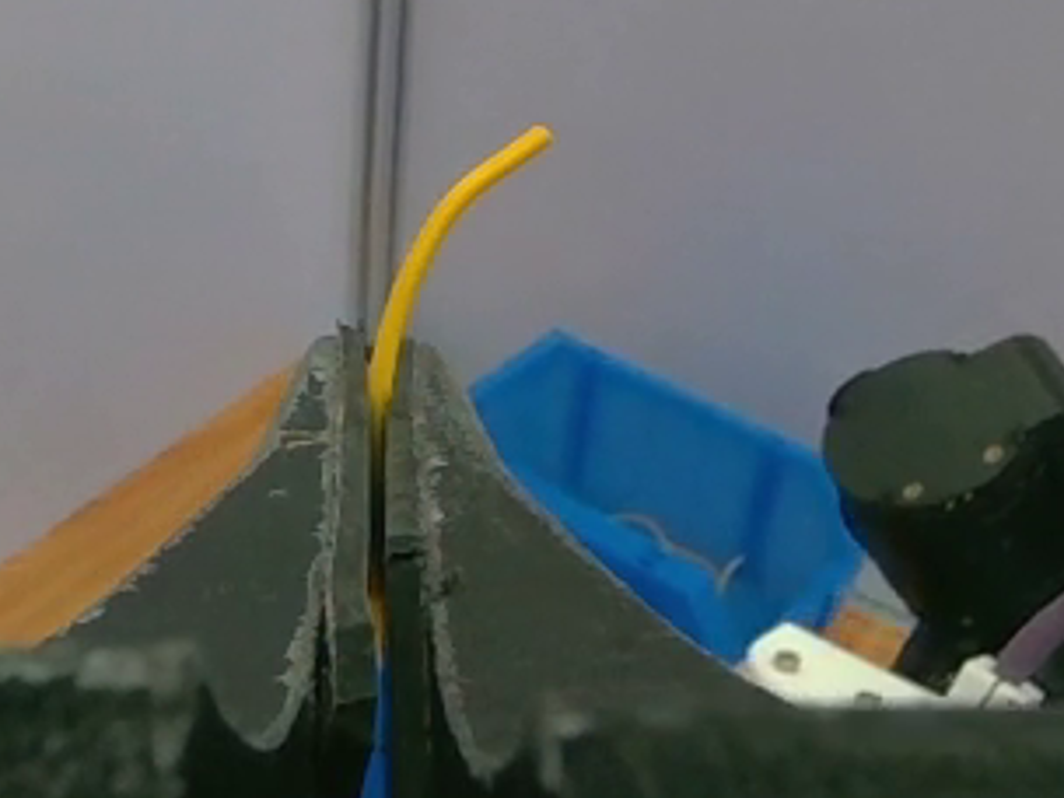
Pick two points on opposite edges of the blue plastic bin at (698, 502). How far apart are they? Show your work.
True span: about 24.6 cm
Edges: (523, 350), (826, 610)
Apparent span = sqrt((826 - 523)^2 + (610 - 350)^2) = 399 px
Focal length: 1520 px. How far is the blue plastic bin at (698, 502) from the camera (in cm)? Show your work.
Depth = focal length * true span / apparent span = 1520 * 24.6 / 399 = 93.7 cm
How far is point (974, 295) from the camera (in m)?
0.929
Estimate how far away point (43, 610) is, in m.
0.926
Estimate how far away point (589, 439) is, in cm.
102.3
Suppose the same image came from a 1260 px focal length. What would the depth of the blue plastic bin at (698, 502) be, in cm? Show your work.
Depth = focal length * true span / apparent span = 1260 * 24.6 / 399 = 77.7 cm
